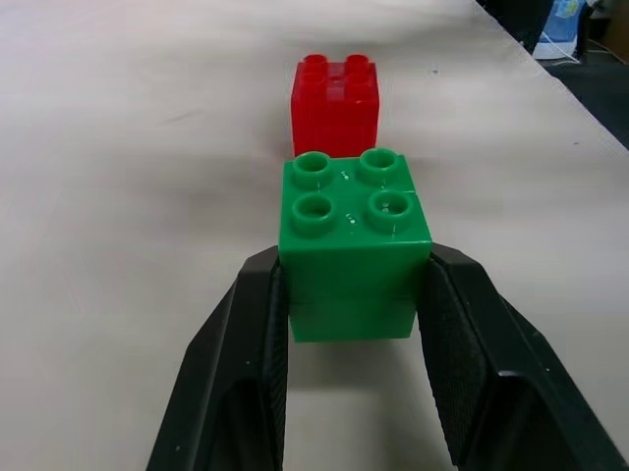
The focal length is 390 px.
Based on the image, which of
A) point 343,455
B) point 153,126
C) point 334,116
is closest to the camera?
point 343,455

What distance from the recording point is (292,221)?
0.284 ft

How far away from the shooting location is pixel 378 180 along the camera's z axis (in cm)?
9.4

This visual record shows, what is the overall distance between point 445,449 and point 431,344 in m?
0.023

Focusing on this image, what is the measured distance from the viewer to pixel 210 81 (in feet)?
0.698

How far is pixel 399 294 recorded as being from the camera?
0.090 meters

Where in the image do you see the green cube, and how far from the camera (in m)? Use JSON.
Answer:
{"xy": [352, 245], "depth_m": 0.080}

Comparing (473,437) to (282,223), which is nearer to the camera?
(473,437)

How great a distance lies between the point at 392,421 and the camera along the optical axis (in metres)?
0.087

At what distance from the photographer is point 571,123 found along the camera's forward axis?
0.186m

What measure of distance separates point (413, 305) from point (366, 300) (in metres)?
0.012

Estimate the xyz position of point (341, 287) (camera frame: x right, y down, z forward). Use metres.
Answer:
(0.006, 0.011, 0.088)

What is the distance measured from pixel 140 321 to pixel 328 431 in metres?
0.061

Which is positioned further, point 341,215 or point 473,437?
point 341,215

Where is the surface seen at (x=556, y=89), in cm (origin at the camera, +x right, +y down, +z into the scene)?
(13.2, -8.1, 21.0)

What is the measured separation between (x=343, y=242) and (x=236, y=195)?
0.079 meters

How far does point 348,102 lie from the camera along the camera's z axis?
12.9cm

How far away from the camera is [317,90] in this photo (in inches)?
5.10
